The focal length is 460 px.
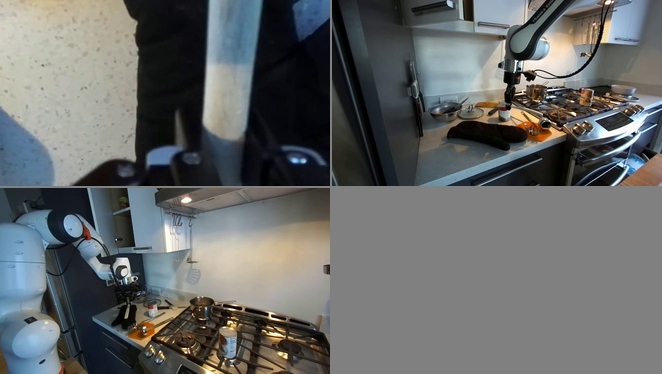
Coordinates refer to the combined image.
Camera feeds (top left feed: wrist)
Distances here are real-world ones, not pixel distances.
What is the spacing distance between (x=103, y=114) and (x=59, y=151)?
44mm

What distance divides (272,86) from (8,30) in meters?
0.17

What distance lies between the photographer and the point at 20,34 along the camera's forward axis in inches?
11.42

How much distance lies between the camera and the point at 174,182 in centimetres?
12.2

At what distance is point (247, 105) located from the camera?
0.472 feet

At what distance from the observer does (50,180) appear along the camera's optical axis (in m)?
0.34

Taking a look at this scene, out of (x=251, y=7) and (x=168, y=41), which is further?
(x=168, y=41)

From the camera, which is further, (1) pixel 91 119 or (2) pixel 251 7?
(1) pixel 91 119

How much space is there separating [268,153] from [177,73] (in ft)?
0.43

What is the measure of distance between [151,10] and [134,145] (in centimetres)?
12.0

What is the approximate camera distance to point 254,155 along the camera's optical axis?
0.460ft

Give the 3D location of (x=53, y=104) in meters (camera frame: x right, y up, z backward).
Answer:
(-0.077, -0.008, -0.313)

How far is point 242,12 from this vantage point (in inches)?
4.94

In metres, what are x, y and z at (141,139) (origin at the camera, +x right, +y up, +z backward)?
(-0.015, -0.029, -0.291)

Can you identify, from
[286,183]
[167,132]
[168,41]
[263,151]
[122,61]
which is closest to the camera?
[286,183]

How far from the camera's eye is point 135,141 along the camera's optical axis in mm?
300

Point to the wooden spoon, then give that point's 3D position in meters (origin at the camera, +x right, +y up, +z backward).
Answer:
(238, 1), at (0.019, 0.025, -0.124)

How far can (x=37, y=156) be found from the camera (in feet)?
1.08
